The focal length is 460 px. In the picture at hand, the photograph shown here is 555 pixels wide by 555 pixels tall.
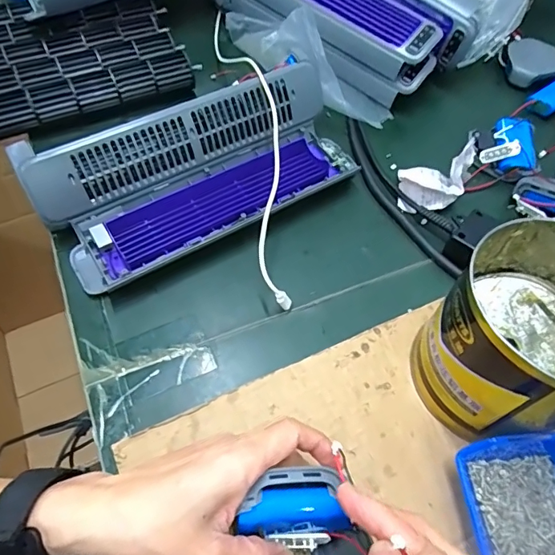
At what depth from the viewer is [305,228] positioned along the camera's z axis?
17.75 inches

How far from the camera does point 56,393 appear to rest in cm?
102.5

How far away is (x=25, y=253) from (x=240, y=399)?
752mm

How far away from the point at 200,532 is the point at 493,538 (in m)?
0.201

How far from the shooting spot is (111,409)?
13.74 inches

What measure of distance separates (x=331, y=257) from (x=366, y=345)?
9.4 centimetres

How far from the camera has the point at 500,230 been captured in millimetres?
304

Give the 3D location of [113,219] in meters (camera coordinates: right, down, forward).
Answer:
(-0.147, -0.052, 0.414)

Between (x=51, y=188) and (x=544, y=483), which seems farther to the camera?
(x=51, y=188)

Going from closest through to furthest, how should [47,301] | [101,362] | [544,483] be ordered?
[544,483]
[101,362]
[47,301]

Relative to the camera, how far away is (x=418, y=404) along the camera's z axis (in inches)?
14.06

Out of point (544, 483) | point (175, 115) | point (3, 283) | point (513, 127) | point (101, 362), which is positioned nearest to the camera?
point (544, 483)

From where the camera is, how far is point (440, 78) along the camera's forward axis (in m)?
0.564

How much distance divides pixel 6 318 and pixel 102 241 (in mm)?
766

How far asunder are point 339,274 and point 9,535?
0.995 ft

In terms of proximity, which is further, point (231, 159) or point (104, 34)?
point (104, 34)

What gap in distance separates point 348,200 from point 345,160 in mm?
52

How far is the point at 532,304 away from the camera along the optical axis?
0.349 meters

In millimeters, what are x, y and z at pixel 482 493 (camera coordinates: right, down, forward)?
(141, 148, 317)

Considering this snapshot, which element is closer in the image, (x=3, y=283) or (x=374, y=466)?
(x=374, y=466)

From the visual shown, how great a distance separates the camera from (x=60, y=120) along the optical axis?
0.493m

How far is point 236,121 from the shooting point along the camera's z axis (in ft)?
1.479

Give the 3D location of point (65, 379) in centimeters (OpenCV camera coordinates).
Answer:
(-47.3, 22.8, 103.2)
